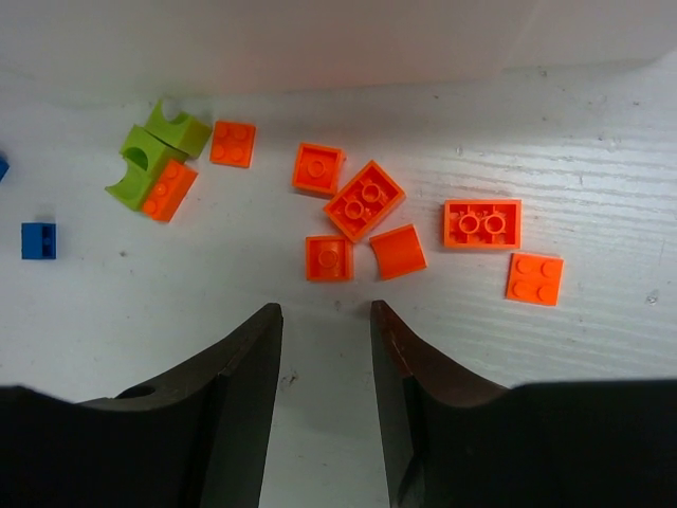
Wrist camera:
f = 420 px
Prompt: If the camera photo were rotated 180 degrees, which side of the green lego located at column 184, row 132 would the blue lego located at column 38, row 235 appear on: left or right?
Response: right

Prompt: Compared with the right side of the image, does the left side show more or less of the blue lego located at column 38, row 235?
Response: more

